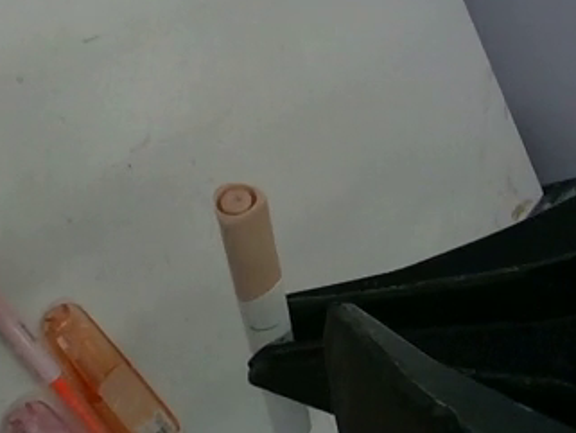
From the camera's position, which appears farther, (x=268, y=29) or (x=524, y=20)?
(x=524, y=20)

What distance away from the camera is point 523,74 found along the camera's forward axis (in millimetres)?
698

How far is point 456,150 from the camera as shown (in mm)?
582

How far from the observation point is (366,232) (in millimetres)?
475

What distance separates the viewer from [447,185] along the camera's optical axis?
56.2 cm

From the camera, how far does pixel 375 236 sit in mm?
483

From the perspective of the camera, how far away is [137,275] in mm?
336

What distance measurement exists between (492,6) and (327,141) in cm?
31.5

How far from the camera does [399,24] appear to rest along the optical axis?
55.4cm

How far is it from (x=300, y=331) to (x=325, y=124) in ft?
0.925

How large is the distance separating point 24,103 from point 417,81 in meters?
0.337

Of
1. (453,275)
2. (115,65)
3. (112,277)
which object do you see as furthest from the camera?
(115,65)

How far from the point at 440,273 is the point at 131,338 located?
0.185 metres

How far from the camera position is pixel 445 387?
10.2 cm

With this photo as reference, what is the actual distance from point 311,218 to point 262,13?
0.432 ft

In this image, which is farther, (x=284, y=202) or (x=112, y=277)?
(x=284, y=202)

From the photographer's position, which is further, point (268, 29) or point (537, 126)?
point (537, 126)

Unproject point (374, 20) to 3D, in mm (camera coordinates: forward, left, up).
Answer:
(530, -63, 146)

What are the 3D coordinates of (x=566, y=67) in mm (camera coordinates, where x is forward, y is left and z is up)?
(676, -254, 138)

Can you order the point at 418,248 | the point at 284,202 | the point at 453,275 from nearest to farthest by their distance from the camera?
the point at 453,275
the point at 284,202
the point at 418,248

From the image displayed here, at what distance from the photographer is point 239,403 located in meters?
0.369

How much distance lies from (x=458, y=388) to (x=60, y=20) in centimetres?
28.9

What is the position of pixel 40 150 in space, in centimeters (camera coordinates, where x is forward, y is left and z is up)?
(30.9, 11.3, 3.0)
